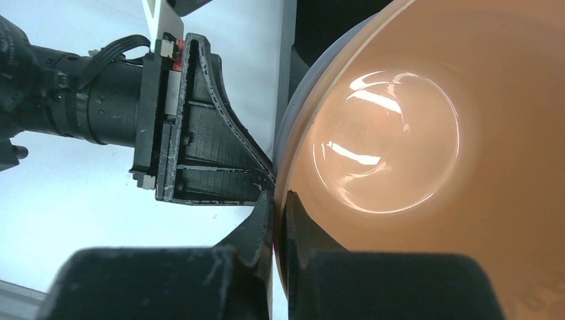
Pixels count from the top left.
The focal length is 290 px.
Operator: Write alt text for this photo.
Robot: A black robotic gripper reaches toward the rim of a glossy, orange-tan round object, seen from another gripper's camera.
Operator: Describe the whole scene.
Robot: A wrist camera looks past its own dark gripper fingers at a large, shiny, round orange-tan object that fills the right side of the view. On the left, a black robot arm with a ribbed, tapering gripper reaches toward the object's edge. The background is mostly a plain pale surface, with a dark area near the top.
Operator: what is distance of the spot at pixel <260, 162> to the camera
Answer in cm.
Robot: 20.6 cm
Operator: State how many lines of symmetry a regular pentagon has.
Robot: Five lines of symmetry
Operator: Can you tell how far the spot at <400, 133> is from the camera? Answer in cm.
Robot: 19.7 cm
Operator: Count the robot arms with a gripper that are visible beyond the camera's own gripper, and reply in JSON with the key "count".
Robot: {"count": 1}
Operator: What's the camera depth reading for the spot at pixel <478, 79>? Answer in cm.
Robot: 18.1 cm
